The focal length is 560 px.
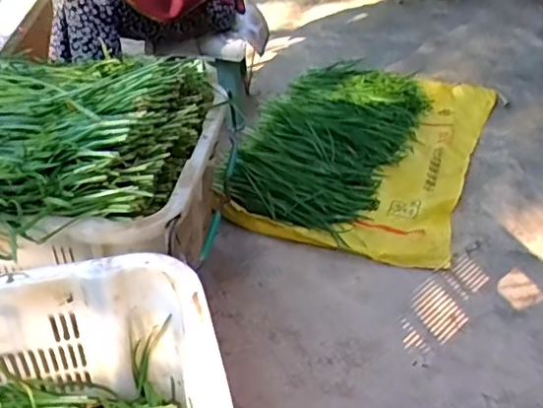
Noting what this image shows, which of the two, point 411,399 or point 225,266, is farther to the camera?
point 225,266

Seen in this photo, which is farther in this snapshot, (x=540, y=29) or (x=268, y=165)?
(x=540, y=29)

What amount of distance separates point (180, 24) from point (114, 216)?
756mm

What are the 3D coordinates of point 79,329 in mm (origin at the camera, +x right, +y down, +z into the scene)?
(-223, 145, 647)

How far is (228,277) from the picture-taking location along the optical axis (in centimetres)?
109.2

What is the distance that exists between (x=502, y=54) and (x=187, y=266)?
1.592m

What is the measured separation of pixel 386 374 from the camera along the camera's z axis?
0.910 metres

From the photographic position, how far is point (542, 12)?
2.100m

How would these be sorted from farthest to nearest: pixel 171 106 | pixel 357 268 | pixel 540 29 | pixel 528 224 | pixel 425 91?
pixel 540 29, pixel 425 91, pixel 528 224, pixel 357 268, pixel 171 106

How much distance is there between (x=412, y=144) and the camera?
143.4cm

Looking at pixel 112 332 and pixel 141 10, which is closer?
pixel 112 332

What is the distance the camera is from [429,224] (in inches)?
47.97

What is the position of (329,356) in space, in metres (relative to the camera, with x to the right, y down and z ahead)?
(0.097, 0.257, 0.944)

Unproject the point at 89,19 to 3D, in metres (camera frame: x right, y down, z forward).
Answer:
(-0.374, -0.378, 1.146)

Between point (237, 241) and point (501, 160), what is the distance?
72.2 cm

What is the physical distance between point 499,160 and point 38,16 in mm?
1239

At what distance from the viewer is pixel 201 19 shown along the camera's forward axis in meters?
1.323

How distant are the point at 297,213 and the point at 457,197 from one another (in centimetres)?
38.5

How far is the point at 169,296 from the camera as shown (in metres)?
0.627

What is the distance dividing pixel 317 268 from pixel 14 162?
0.608 m

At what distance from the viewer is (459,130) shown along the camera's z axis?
5.011 feet

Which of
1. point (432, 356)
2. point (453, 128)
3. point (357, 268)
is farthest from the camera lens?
point (453, 128)

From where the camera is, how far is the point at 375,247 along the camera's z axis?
1153 mm
